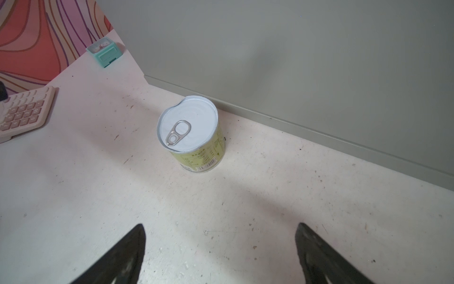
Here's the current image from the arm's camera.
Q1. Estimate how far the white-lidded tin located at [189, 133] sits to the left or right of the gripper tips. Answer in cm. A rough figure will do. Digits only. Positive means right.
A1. -3

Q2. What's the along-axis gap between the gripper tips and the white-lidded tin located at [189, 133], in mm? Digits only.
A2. 103

